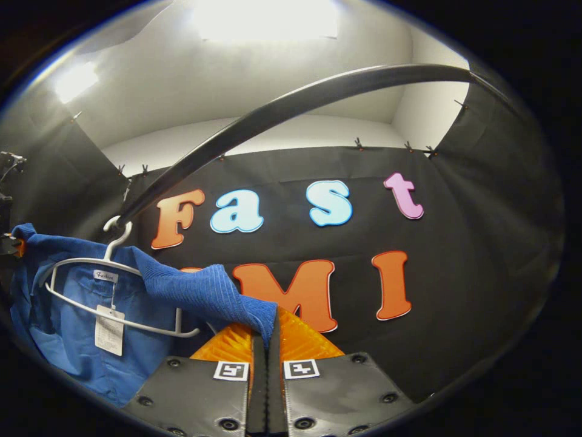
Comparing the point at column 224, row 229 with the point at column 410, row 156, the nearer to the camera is the point at column 224, row 229.
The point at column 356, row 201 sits 83.7 cm from the camera.
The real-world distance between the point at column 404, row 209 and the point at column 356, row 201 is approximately 25.5 cm.
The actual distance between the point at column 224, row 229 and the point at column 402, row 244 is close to 75.9 cm.
